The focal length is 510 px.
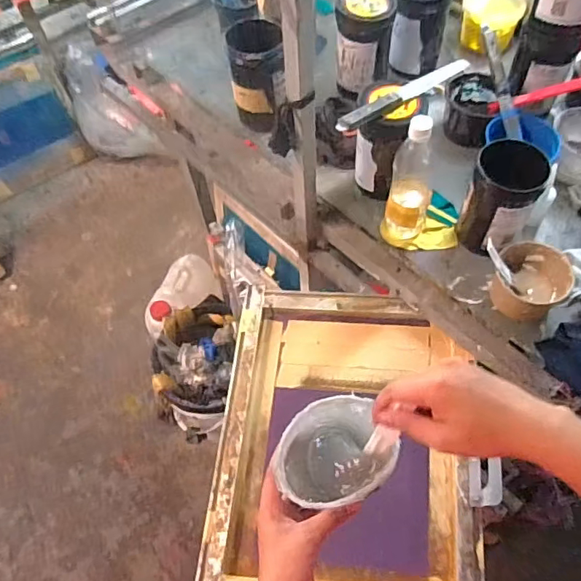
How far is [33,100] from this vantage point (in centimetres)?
201.1

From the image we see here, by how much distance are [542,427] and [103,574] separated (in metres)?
1.356

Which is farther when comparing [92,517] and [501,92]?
[92,517]

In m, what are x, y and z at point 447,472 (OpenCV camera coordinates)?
(0.252, 0.291, 0.760)

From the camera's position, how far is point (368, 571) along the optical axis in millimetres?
723

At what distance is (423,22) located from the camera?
995mm

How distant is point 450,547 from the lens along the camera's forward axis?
71.0cm

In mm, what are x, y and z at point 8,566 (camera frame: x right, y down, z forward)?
(-745, 745, 1346)

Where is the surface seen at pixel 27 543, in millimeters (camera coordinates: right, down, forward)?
(-708, 699, 1376)

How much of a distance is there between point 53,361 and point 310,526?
4.682 ft

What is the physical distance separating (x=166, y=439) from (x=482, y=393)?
1286 mm

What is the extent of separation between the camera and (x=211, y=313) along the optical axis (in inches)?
53.62

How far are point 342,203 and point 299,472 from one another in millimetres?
561

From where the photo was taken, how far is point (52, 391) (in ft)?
5.333

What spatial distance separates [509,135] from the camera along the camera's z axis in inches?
35.30

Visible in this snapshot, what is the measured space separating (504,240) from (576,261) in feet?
0.429

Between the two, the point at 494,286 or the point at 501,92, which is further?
the point at 501,92

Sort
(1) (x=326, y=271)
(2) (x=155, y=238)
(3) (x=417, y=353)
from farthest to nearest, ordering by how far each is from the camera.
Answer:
(2) (x=155, y=238), (1) (x=326, y=271), (3) (x=417, y=353)

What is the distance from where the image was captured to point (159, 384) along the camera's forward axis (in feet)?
4.192

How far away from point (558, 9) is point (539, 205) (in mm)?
310

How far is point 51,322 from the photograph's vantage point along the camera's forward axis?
174.6 cm

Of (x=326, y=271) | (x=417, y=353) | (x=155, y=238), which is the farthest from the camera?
(x=155, y=238)

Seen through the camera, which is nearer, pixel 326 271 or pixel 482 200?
pixel 482 200
